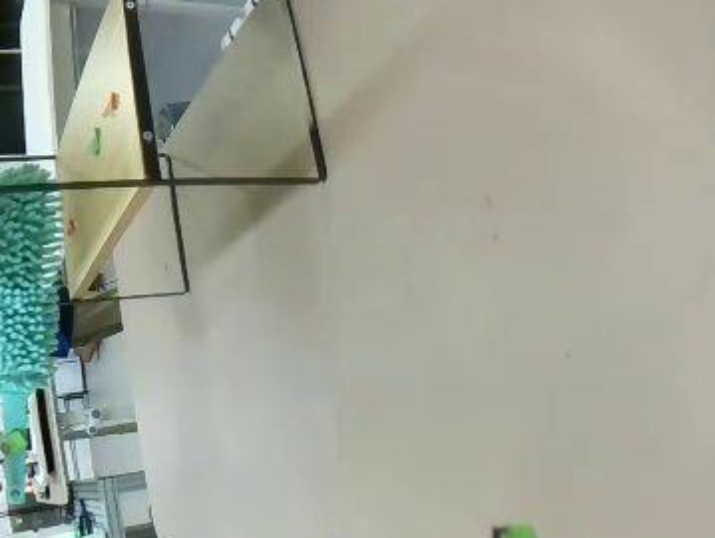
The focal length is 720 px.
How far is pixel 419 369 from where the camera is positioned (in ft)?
1.716

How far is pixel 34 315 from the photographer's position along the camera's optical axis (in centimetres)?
77.8

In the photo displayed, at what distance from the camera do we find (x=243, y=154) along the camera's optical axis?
30.29 inches

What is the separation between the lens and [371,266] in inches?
22.43

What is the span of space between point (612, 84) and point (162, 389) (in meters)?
0.904

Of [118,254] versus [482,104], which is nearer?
[482,104]

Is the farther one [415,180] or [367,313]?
[367,313]

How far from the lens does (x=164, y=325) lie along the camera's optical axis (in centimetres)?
105.3

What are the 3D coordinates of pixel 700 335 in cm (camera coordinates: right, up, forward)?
(16.9, -2.8, 32.4)

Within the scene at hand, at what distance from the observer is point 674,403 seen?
33.8 cm

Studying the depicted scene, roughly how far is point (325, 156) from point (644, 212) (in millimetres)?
329

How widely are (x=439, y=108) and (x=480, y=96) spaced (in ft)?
0.141

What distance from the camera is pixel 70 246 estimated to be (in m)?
0.814

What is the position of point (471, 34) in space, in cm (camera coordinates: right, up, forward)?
(7.7, 15.4, 45.2)

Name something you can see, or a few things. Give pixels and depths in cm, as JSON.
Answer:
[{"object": "shelf", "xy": [108, 118], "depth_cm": 62.4}]

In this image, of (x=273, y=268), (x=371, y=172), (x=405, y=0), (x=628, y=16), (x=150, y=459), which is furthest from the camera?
(x=150, y=459)

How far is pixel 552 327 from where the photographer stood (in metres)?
0.410

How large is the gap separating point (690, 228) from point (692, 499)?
0.134 metres
